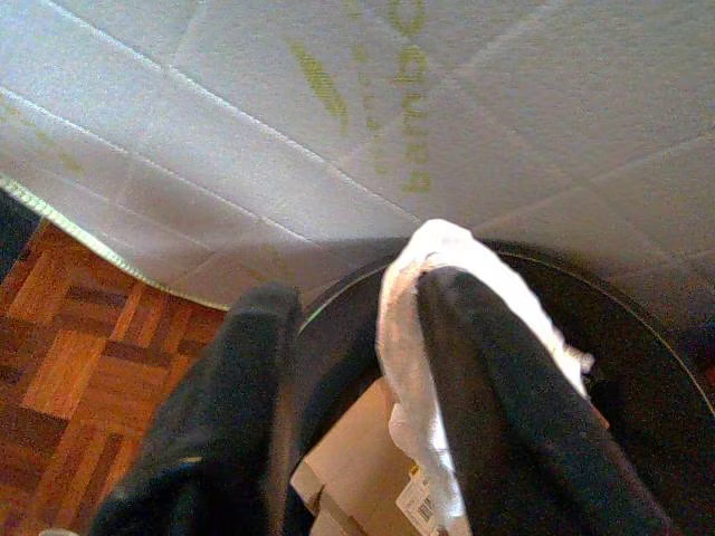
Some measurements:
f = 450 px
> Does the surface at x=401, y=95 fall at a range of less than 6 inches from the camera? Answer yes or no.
No.
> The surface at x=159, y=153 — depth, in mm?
340
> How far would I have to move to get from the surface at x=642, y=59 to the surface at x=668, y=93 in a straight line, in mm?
23
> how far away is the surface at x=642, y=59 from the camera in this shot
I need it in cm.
18.3
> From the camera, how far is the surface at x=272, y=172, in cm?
32.9
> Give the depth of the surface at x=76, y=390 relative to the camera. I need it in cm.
68.2
